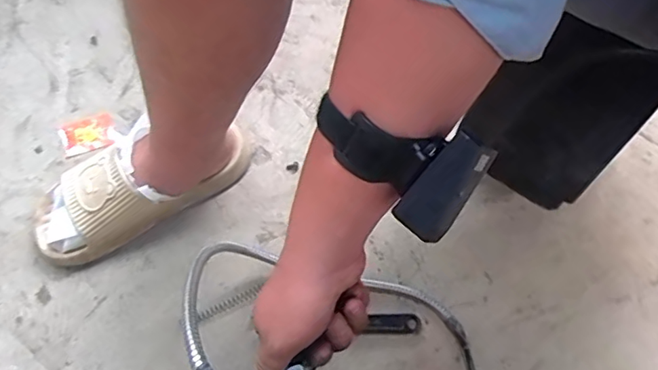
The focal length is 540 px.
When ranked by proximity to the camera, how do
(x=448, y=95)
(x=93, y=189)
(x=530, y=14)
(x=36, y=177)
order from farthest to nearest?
(x=36, y=177) > (x=93, y=189) > (x=448, y=95) > (x=530, y=14)

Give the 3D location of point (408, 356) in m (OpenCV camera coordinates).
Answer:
(0.093, 0.201, 0.634)

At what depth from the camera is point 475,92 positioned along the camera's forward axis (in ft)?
1.095

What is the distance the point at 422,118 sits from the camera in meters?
0.328

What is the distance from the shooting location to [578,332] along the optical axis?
0.645 m

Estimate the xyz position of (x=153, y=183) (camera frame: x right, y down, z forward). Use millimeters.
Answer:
(-205, -2, 628)

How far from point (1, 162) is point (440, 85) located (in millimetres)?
631

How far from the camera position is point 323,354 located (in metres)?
0.404

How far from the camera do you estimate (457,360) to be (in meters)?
0.631

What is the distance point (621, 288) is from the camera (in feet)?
2.187

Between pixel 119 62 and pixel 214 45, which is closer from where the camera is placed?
pixel 214 45

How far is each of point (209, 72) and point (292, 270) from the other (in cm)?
18.7

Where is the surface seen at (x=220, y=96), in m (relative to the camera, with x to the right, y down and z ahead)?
(-0.098, -0.080, 0.488)

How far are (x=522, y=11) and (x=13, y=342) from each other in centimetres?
64.5

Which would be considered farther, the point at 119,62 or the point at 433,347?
the point at 119,62

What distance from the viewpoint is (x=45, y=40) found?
77.3cm

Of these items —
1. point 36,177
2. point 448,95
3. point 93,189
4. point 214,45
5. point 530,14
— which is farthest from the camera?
point 36,177

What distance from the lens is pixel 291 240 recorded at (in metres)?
0.367

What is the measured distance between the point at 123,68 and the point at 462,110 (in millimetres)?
587

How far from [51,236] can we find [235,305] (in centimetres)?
23.7

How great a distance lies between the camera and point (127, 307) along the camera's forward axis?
0.652m

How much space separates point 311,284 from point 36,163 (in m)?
0.515

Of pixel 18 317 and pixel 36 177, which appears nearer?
pixel 18 317
